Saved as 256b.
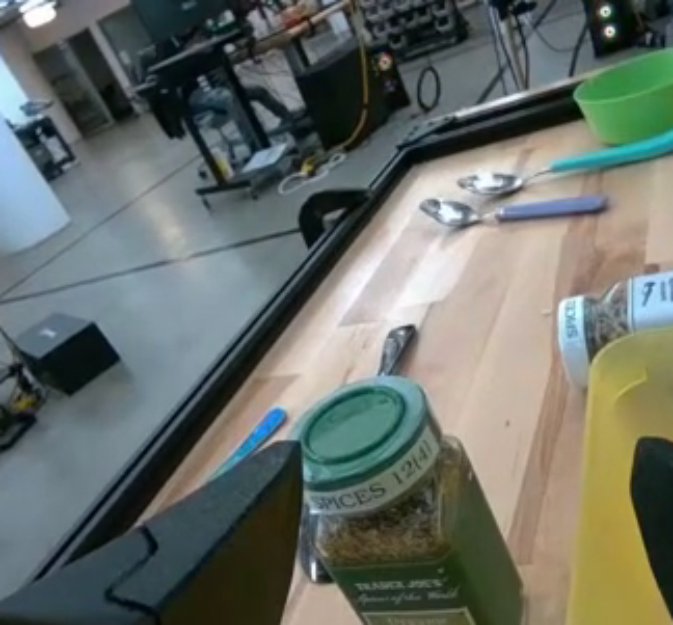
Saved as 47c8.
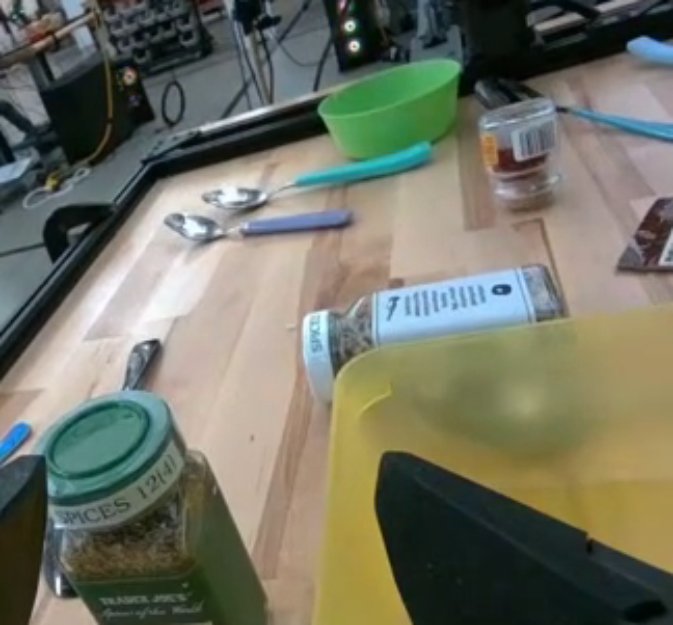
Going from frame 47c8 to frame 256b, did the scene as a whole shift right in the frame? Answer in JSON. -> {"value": "yes"}
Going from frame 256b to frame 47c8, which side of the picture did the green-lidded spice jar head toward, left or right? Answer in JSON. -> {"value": "left"}
